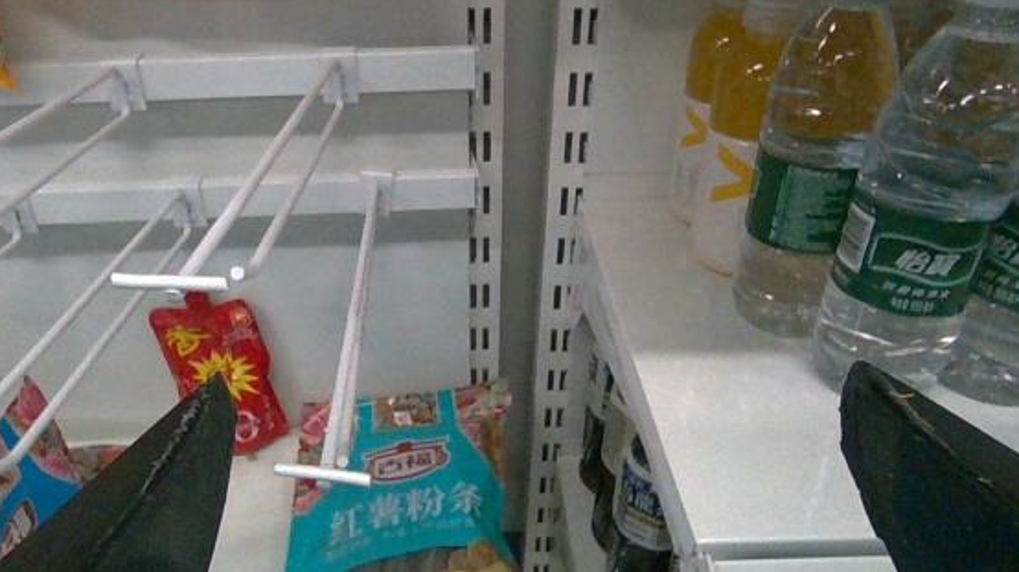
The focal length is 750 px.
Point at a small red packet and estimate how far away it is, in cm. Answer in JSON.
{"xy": [203, 337], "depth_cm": 63.8}
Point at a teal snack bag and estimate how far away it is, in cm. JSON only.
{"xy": [423, 530], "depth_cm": 55.4}
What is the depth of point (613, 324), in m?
0.476
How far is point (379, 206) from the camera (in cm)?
57.0
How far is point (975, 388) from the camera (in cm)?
39.5
